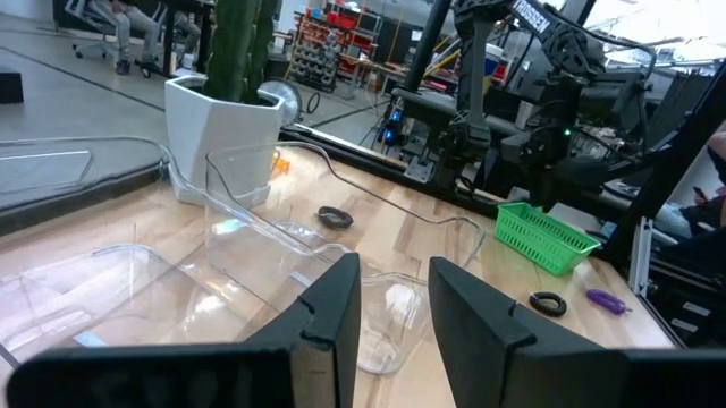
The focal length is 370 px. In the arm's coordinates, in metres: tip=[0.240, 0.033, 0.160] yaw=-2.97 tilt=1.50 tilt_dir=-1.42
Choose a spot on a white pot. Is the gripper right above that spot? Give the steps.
White pot: at (210, 124)
Where the gripper would land: below the picture
Offset right in the picture: about -0.172 m
Offset up in the picture: about 0.324 m
Picture right, in the arm's axes = (cos(yaw), sin(yaw)) = (cos(-2.97), sin(-2.97)) = (-0.985, -0.171)
Picture up, in the arm's axes = (-sin(yaw), cos(yaw)) = (0.171, -0.985)
Move = offset right * picture right + offset up * picture up = -0.172 * (-0.985, -0.171) + 0.324 * (0.171, -0.985) = (0.225, -0.290) m
Target = tip + move = (0.240, 0.033) + (0.225, -0.290) = (0.465, -0.257) m
Length of the move = sqrt(0.225^2 + (-0.290)^2) = 0.367 m
Lined up (within 0.02 m)? 0.367 >= 0.02, so no
